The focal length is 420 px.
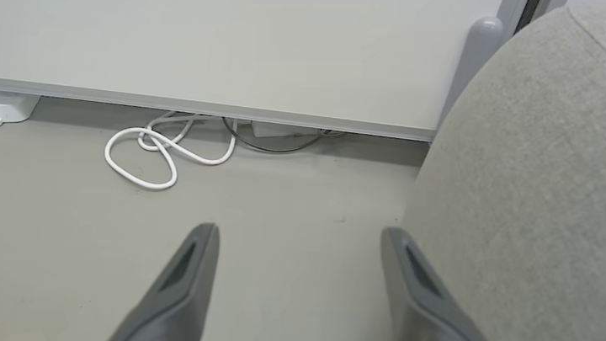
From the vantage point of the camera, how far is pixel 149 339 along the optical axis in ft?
0.224

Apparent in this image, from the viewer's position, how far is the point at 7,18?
1.868ft

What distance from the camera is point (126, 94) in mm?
625

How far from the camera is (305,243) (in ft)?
1.724

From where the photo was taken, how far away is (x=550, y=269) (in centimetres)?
14.0

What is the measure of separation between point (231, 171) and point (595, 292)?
0.548 metres

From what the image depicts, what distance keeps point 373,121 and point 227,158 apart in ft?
0.750

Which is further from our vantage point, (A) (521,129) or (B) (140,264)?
(B) (140,264)

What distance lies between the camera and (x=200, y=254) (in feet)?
0.299

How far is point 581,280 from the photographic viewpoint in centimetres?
12.6

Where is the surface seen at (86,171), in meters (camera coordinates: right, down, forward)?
(-0.315, 0.001, 0.598)

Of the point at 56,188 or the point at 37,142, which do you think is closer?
the point at 56,188

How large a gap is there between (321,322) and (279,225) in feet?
0.508

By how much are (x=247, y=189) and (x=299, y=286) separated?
7.19 inches

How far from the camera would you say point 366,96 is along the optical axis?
597mm

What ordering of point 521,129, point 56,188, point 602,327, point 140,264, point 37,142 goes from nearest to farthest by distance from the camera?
point 602,327 < point 521,129 < point 140,264 < point 56,188 < point 37,142

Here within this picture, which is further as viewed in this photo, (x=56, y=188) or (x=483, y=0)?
(x=56, y=188)

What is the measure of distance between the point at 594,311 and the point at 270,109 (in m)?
0.539

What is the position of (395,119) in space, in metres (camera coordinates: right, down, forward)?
(0.133, -0.073, 0.615)

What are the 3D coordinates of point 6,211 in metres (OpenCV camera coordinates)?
(-0.384, 0.053, 0.521)

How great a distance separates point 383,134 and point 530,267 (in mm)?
491

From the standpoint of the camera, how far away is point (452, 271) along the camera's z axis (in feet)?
0.695

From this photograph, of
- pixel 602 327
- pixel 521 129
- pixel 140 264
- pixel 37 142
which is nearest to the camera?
pixel 602 327
